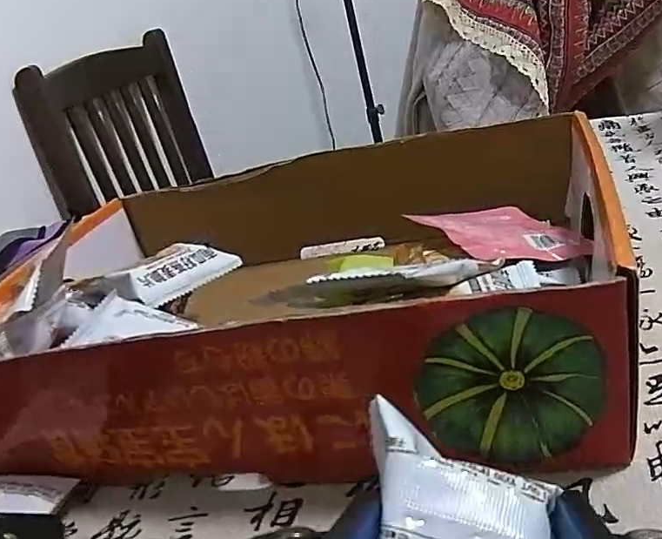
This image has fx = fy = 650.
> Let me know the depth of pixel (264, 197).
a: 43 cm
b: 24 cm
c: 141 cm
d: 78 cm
a
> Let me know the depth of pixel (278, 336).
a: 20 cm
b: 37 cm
a
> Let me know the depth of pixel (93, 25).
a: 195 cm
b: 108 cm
b
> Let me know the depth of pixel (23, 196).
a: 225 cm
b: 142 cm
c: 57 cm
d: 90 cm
d
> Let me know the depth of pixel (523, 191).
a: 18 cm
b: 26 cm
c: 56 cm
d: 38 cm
d
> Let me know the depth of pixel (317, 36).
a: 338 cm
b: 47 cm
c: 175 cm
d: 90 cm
c
